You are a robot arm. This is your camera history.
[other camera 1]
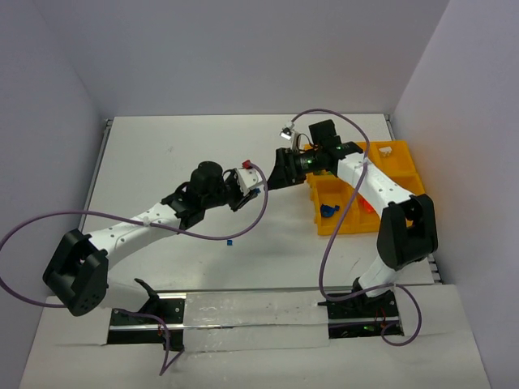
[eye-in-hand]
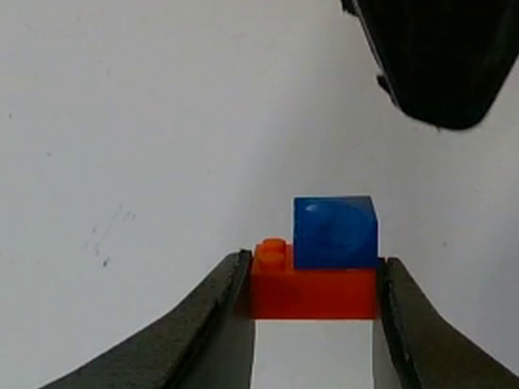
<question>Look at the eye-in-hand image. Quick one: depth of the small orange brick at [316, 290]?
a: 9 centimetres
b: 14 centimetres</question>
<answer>b: 14 centimetres</answer>
